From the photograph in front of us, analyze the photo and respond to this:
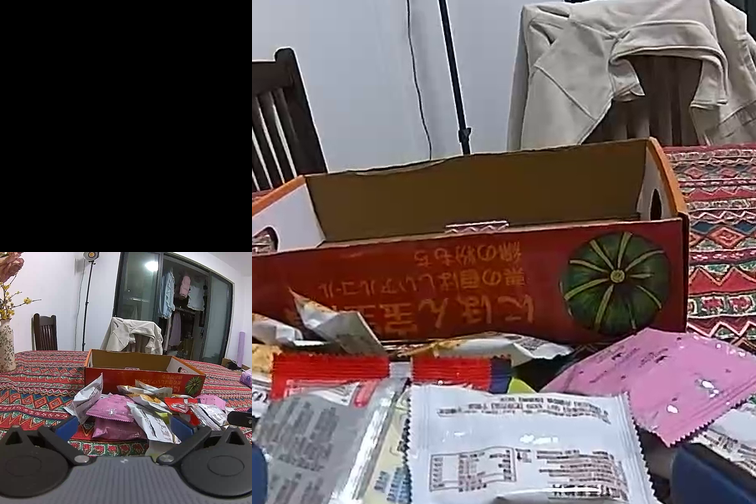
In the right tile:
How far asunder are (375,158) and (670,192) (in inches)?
58.14

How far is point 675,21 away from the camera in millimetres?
1211

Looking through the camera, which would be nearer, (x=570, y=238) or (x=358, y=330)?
(x=358, y=330)

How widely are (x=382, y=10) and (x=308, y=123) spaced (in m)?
0.67

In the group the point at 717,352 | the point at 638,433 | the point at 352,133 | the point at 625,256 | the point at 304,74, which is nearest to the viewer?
the point at 638,433

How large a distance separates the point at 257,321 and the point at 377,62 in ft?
5.19

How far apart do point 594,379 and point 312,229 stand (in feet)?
1.27

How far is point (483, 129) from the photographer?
2.04 meters

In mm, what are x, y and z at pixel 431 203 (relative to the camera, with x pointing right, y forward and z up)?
(-66, 563, 44)

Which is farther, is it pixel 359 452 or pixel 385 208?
pixel 385 208

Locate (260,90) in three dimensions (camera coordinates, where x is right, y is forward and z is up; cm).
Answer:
(-49.9, 119.3, 34.2)

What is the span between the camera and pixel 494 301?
0.34 meters

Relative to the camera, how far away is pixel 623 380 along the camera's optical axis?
0.25m

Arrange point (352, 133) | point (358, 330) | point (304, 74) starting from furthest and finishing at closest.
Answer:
point (352, 133)
point (304, 74)
point (358, 330)

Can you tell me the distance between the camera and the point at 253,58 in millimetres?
1207

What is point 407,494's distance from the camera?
184 mm

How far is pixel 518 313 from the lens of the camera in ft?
1.11

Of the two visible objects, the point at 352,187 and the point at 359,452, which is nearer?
the point at 359,452

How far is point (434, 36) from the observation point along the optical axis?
1916mm

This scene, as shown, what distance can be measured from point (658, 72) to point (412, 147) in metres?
0.93

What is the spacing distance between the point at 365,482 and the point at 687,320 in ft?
0.76

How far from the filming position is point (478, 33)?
1.95m

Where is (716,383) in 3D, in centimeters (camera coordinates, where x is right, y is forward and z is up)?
(8.8, 24.0, -5.2)
